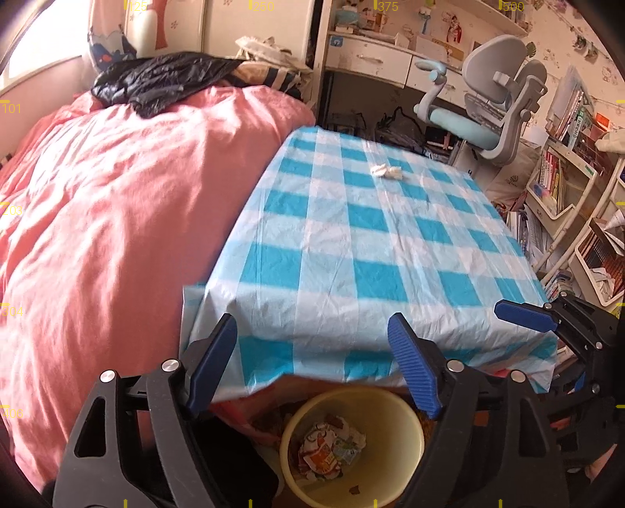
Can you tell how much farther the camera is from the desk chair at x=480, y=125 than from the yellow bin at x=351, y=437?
17.5 centimeters
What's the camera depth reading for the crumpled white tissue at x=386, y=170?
41.6 centimeters
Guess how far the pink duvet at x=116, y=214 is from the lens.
19.3 centimeters
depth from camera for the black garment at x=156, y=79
50.8 centimeters
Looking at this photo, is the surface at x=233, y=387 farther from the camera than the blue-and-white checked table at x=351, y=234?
No
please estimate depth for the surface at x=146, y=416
13.4 centimeters
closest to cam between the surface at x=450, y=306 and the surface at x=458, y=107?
The surface at x=450, y=306
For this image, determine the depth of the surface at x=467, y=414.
4.6 centimeters
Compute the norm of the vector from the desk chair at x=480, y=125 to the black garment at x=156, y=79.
111.9 centimeters
